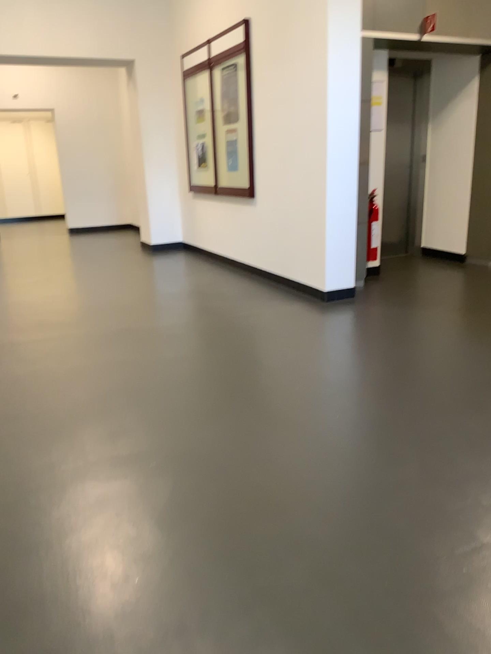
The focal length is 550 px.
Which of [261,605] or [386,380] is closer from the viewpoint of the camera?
[261,605]

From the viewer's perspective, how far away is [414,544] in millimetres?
1695

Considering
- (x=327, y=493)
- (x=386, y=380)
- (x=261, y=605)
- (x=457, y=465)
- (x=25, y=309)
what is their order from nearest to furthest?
(x=261, y=605) < (x=327, y=493) < (x=457, y=465) < (x=386, y=380) < (x=25, y=309)

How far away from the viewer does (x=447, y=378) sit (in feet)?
9.71

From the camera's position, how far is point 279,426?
8.20 ft

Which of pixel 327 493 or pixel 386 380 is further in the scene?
pixel 386 380

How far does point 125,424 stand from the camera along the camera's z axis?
257cm

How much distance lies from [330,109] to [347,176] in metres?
0.55

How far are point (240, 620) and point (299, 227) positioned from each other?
3.69m

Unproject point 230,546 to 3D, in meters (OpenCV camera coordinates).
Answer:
(-0.04, 0.72, 1.72)

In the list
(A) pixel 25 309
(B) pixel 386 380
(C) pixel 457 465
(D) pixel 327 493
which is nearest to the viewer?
(D) pixel 327 493

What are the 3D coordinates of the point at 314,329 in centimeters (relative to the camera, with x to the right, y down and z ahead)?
(50, 7, 387)

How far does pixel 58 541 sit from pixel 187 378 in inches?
55.8

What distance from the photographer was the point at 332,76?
162 inches

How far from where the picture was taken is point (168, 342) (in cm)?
370

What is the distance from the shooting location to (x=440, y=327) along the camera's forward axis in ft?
12.5

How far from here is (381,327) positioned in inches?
152

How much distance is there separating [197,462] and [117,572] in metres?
0.65

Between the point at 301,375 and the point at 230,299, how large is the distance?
182 centimetres

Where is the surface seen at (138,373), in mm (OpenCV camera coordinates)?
(-621, 311, 3189)

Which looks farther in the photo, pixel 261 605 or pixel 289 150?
pixel 289 150

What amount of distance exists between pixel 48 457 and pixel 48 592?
0.81 meters

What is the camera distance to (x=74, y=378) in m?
3.15
